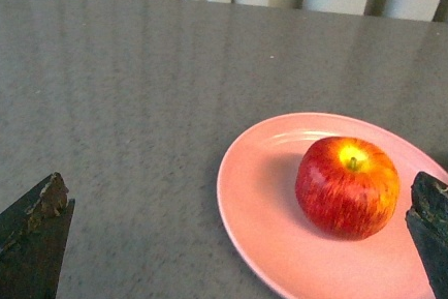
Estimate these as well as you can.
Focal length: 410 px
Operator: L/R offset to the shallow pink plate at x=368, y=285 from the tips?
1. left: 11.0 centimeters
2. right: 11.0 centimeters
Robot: 2. right: 11.0 centimeters
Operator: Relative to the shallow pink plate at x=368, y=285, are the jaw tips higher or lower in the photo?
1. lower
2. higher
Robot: 2. higher
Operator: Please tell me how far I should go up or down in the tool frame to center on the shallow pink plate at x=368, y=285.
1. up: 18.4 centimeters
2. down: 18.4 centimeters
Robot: 2. down: 18.4 centimeters
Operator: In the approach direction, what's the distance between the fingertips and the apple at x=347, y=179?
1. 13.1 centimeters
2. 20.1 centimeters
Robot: 1. 13.1 centimeters
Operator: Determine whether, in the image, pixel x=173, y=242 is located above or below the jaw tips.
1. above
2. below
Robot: 2. below
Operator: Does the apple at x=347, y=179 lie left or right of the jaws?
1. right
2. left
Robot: 1. right
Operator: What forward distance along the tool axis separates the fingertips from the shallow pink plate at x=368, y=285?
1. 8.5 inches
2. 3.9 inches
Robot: 2. 3.9 inches
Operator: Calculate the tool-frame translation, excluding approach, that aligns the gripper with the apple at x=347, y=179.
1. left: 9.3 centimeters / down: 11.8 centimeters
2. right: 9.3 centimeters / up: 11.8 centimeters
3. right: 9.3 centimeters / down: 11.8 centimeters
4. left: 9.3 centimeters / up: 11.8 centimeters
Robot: 3. right: 9.3 centimeters / down: 11.8 centimeters
